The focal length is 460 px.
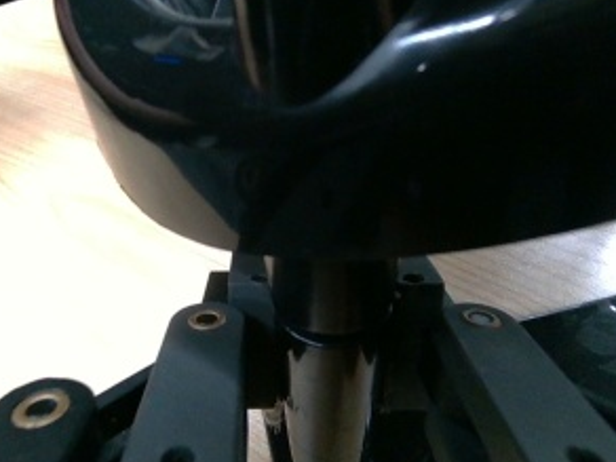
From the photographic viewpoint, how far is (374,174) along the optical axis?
0.135 ft

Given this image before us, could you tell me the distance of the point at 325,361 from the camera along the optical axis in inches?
2.85

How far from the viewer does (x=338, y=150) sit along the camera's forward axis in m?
0.04

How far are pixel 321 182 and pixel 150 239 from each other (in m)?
0.15

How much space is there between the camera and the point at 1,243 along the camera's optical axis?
183 mm

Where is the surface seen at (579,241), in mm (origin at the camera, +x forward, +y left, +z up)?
(176, -100, -4)

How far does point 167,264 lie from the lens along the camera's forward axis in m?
0.17

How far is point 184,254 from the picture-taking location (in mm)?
176

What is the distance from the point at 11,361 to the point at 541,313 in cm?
17.1

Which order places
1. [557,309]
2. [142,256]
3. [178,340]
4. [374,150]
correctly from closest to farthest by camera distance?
[374,150]
[178,340]
[557,309]
[142,256]

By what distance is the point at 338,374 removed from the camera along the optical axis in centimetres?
7.3

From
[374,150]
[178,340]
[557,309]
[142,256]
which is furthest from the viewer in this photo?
[142,256]

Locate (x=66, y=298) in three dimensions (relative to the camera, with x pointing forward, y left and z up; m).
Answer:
(0.161, 0.088, -0.024)

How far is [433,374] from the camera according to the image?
7.5cm

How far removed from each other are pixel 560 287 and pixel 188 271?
0.427ft

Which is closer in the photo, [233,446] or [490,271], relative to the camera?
[233,446]

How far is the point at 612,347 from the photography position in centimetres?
12.8

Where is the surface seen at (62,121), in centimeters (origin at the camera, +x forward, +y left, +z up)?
(25.4, 14.2, 6.3)

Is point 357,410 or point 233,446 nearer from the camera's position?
point 233,446

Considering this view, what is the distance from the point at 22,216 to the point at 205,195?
18.6 centimetres

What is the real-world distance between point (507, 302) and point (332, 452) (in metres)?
0.10

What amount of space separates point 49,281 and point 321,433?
0.13 meters
